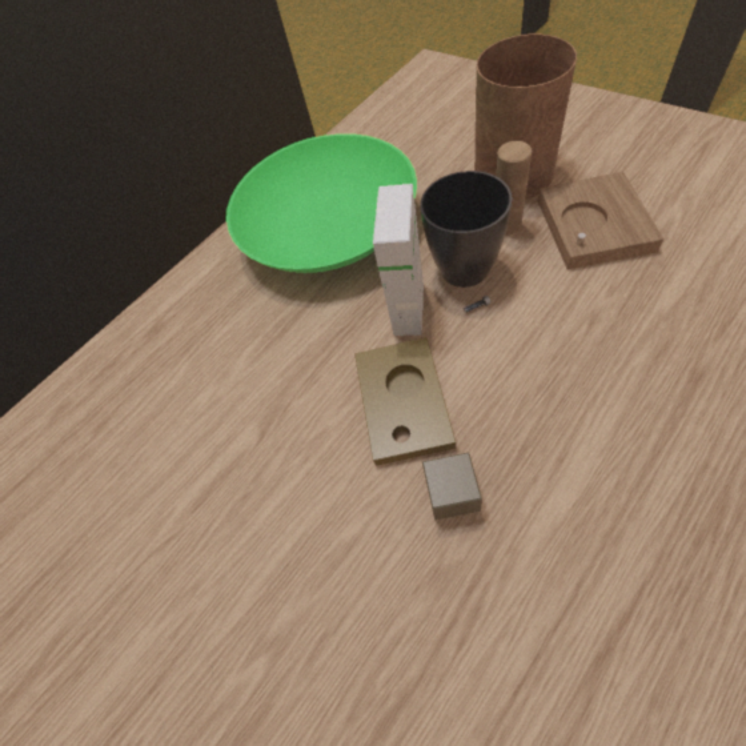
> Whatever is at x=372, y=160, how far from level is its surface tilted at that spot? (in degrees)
47
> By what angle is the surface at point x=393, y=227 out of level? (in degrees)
0
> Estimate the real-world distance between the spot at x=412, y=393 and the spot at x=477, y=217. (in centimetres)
15.7
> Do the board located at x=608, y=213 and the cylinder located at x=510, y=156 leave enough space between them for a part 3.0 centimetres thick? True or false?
false
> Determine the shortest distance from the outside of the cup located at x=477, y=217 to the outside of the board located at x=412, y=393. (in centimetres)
5.6
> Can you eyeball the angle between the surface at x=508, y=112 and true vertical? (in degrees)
0
